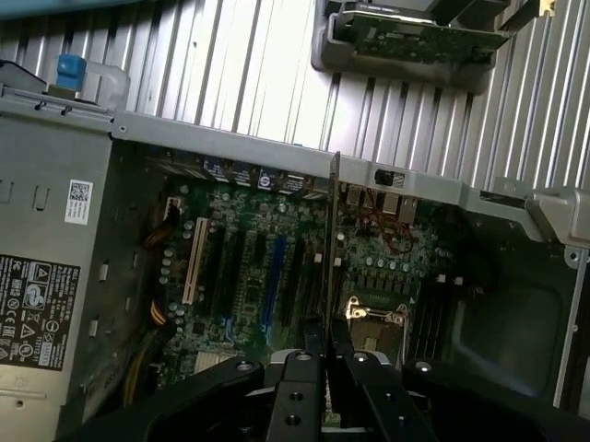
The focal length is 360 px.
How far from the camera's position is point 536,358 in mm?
281

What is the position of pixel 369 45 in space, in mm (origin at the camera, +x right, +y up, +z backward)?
(75, 180, -361)

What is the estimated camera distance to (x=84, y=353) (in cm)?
23.5

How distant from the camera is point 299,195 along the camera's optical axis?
35.3 cm

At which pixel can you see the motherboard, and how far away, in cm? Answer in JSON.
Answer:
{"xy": [239, 268], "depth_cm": 37.3}

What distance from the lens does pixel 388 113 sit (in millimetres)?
407

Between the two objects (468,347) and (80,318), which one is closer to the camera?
(80,318)

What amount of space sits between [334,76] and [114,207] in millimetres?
274

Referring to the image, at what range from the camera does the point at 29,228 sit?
21.2 cm

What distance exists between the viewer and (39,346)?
215 mm

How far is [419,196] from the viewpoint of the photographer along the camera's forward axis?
0.780ft

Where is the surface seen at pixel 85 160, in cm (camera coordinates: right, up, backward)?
(-12.5, 3.9, -21.5)

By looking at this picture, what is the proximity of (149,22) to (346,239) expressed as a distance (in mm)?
306

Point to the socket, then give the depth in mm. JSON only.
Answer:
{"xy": [372, 317], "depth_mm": 391}

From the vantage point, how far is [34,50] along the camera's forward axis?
35.8 centimetres

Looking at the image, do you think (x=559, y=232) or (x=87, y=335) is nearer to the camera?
(x=87, y=335)

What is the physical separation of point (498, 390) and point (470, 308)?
0.334m

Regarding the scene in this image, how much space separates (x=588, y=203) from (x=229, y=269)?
306mm

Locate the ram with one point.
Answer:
(331, 240)

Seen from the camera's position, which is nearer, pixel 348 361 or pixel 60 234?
pixel 348 361
